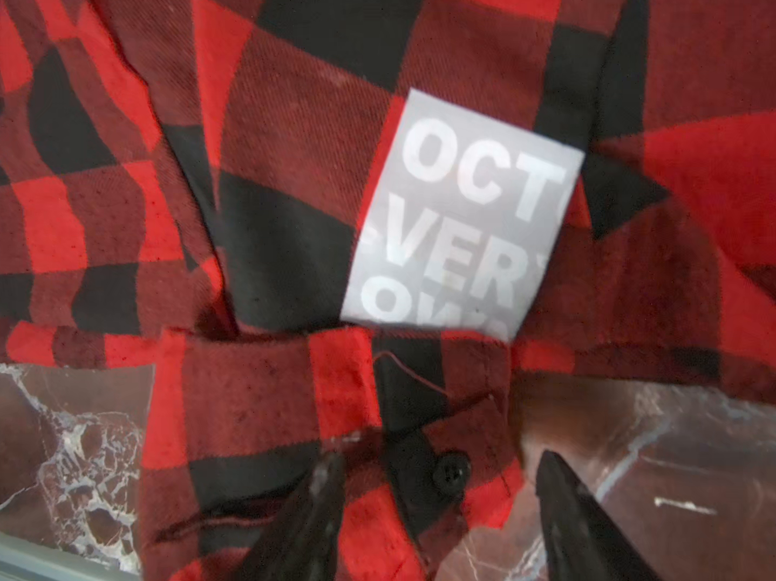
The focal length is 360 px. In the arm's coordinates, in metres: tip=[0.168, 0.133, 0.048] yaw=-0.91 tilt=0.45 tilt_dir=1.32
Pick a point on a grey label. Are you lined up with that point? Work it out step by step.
Grey label: at (476, 182)
Where the gripper would land: (434, 461)
Gap right in the image ≈ 0.008 m
Gap up in the image ≈ 0.069 m
Image right, in the arm's axes = (cos(yaw), sin(yaw)) = (cos(-0.91), sin(-0.91)) = (0.614, -0.790)
Image up, in the arm's axes = (-sin(yaw), cos(yaw)) = (0.790, 0.614)
Move = gap right × image right + gap up × image up = 0.008 × (0.614, -0.790) + 0.069 × (0.790, 0.614) = (0.059, 0.036) m
Goal = tip + move = (0.168, 0.133) + (0.059, 0.036) = (0.227, 0.169) m
Distance to move = √(0.059² + 0.036²) = 0.069 m
Lined up (within 0.02 m)? 0.069 ≥ 0.02, so no
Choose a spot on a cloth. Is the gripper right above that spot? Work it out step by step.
Cloth: at (170, 83)
Where the gripper would land: (434, 461)
Gap right in the image ≈ -0.081 m
Gap up in the image ≈ 0.097 m
Image right, in the arm's axes = (cos(yaw), sin(yaw)) = (cos(-0.91), sin(-0.91)) = (0.614, -0.790)
Image up, in the arm's axes = (-sin(yaw), cos(yaw)) = (0.790, 0.614)
Move = gap right × image right + gap up × image up = -0.081 × (0.614, -0.790) + 0.097 × (0.790, 0.614) = (0.027, 0.124) m
Goal = tip + move = (0.168, 0.133) + (0.027, 0.124) = (0.195, 0.257) m
Distance to move = √(0.027² + 0.124²) = 0.127 m
Lined up (within 0.02 m)? 0.127 ≥ 0.02, so no
